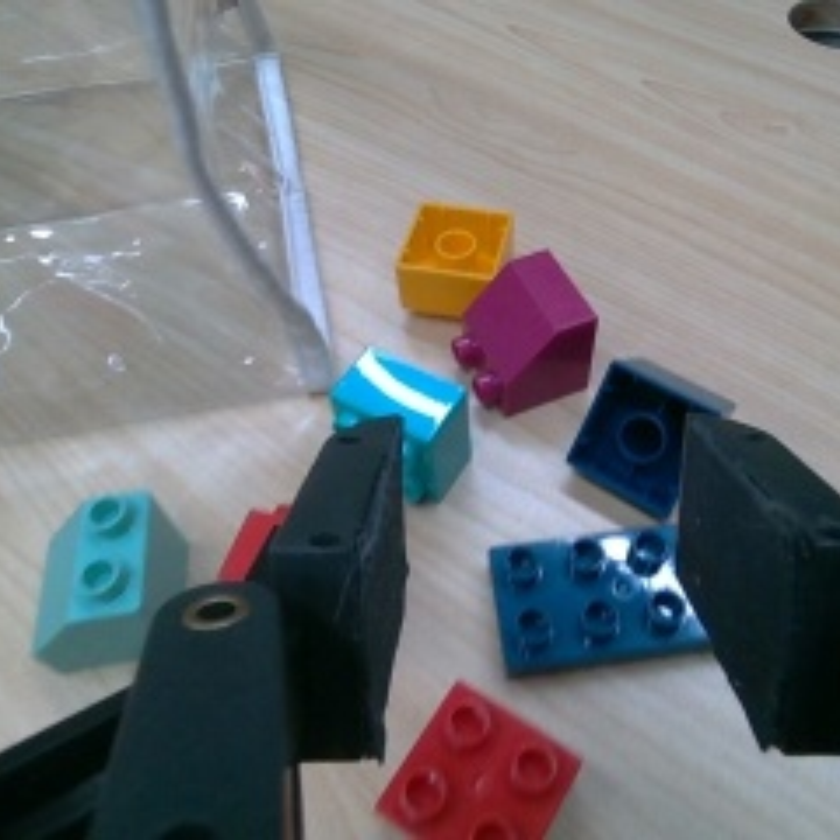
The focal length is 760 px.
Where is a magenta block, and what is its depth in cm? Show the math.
Location: (523, 344)
Edge pixels: (487, 287), (564, 395)
Apparent size = √((564 - 487)² + (395 - 287)²) = 133 px
Actual size ≈ 3.9 cm
Depth = focal length · actual size / apparent size = 760 · 3.9 / 133 = 22.3 cm
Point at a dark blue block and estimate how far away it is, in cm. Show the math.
Location: (589, 596)
Edge pixels: (588, 537), (606, 658)
Apparent size = √((606 - 588)² + (658 - 537)²) = 122 px
Actual size ≈ 2.9 cm
Depth = focal length · actual size / apparent size = 760 · 2.9 / 122 = 18.1 cm
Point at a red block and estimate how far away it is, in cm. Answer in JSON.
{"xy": [481, 782], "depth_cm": 15.4}
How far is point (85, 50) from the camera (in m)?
0.357
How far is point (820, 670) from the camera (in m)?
0.074
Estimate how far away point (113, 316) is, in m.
0.256
